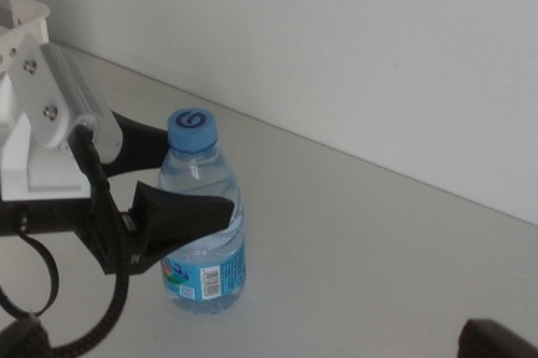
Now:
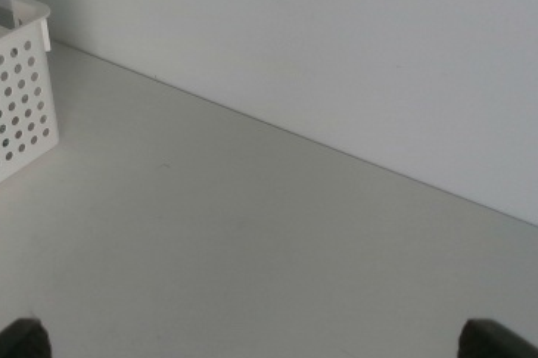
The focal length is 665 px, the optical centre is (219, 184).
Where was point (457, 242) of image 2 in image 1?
[457, 241]
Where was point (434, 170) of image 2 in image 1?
[433, 169]
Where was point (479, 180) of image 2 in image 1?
[479, 180]
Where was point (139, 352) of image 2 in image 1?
[139, 352]
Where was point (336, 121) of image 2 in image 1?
[336, 121]
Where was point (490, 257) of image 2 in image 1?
[490, 256]
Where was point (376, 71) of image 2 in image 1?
[376, 71]
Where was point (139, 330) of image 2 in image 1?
[139, 330]
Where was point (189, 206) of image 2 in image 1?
hidden
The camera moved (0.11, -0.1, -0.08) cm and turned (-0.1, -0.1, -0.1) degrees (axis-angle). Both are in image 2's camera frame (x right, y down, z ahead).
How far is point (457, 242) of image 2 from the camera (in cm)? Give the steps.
In image 1: (457, 241)
Lens distortion: small
Corrected for the turn = (457, 241) rotated by (0.1, 0.1, 0.1) degrees = (458, 240)
Disparity in y = 240 - 242 = -2 px, too small to triangulate
Depth ~ 56.6 cm
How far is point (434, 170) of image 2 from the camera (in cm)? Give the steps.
In image 1: (433, 169)
Lens distortion: small
Corrected for the turn = (433, 169) rotated by (0.1, 0.1, 0.1) degrees = (434, 168)
Disparity in y = 168 - 170 = -2 px, too small to triangulate
Depth ~ 61.3 cm
